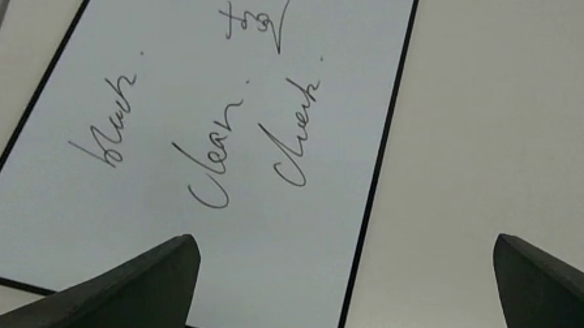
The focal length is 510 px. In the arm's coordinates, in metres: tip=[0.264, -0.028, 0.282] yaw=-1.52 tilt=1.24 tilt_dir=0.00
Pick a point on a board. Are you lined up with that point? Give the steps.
Board: pixel (211, 104)
Going straight down, the gripper lands at: (294, 326)
Gap right in the picture ≈ -0.081 m
Gap up in the picture ≈ 0.187 m
Picture right, in the arm's axes = (cos(yaw), sin(yaw)) = (cos(-1.52), sin(-1.52)) = (0.051, -0.999)
Picture up, in the arm's axes = (-sin(yaw), cos(yaw)) = (0.999, 0.051)
Move = gap right * picture right + gap up * picture up = -0.081 * (0.051, -0.999) + 0.187 * (0.999, 0.051) = (0.183, 0.090) m
New position = tip + move = (0.264, -0.028) + (0.183, 0.090) = (0.447, 0.062) m
Length of the move = sqrt(0.183^2 + 0.090^2) = 0.204 m
Lined up (within 0.02 m)? 0.204 >= 0.02, so no
